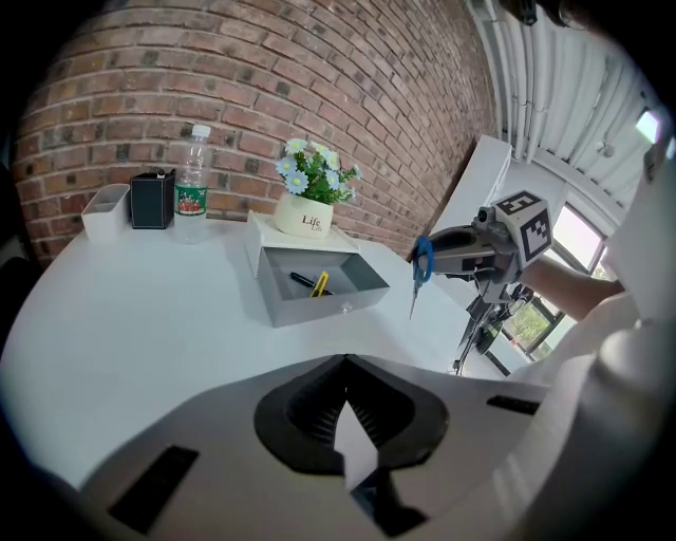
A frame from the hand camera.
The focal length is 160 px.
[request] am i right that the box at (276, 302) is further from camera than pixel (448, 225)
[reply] nope
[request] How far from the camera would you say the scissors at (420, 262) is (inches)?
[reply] 7.9
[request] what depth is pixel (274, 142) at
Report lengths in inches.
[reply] 14.1
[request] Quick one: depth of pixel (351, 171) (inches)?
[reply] 10.7
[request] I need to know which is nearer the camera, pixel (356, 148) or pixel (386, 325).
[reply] pixel (386, 325)
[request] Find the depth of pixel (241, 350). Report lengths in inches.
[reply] 6.4
